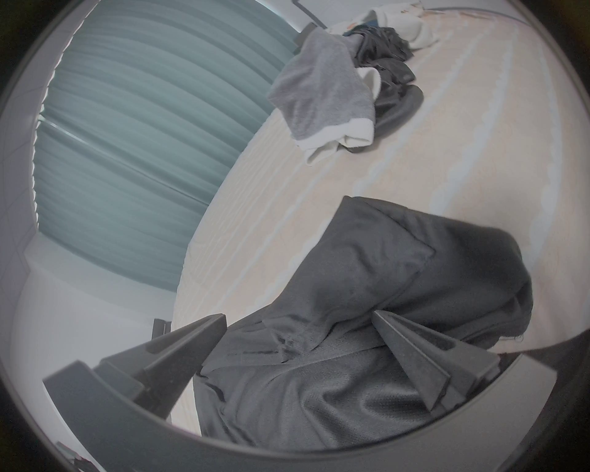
Looking through the camera, the surface at <315, 135> is about 8 inches away.
A straight line from the surface at <173, 256> to the surface at <380, 223> would be 88 inches long.
Looking through the camera, the surface at <380, 223> is about 4 inches away.
